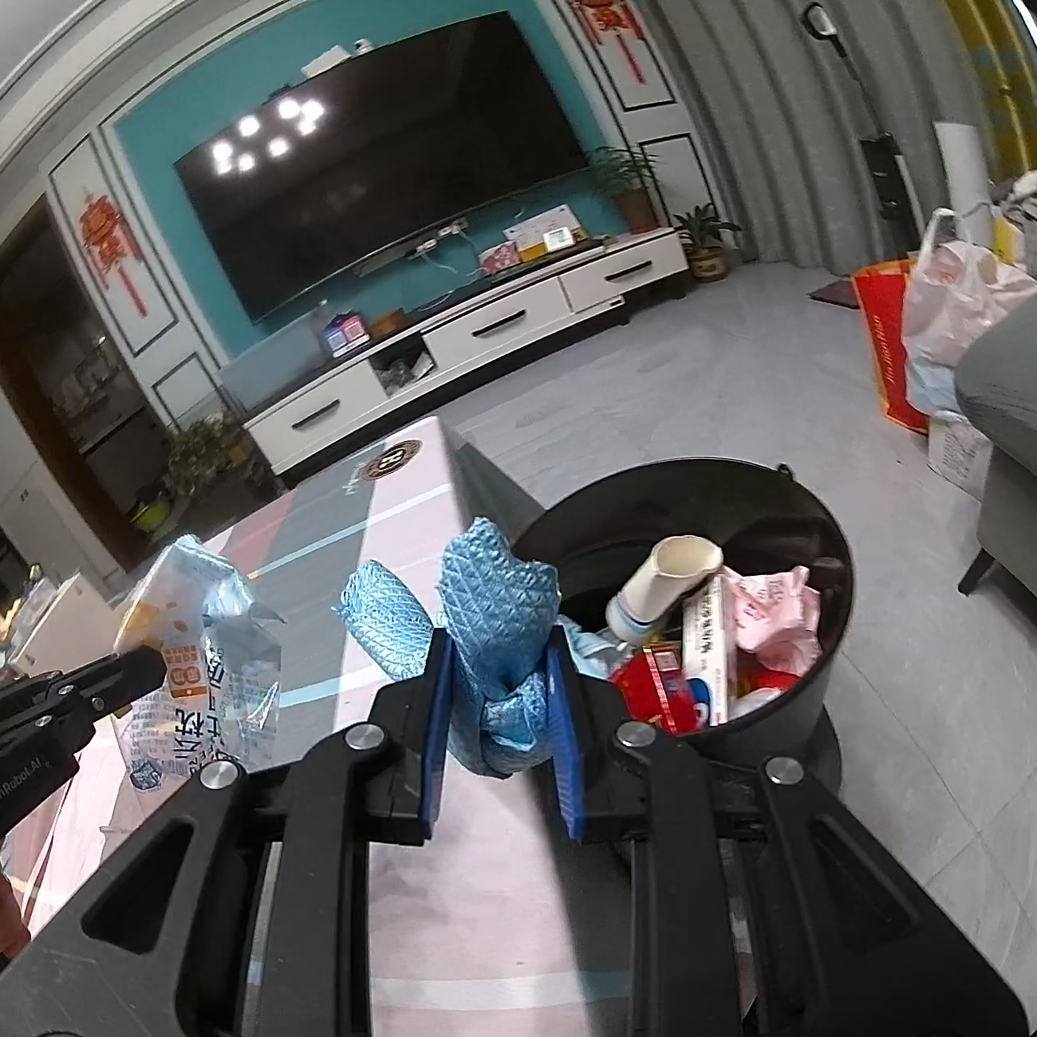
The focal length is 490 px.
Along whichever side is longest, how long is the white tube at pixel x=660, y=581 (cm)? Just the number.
10.3

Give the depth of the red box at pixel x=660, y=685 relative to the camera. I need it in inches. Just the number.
10.4

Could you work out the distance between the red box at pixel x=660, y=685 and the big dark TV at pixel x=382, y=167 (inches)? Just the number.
87.1

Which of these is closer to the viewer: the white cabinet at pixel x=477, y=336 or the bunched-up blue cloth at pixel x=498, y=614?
bunched-up blue cloth

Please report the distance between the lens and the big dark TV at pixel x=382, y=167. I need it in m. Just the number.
1.666

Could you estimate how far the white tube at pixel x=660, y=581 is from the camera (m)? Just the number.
0.319

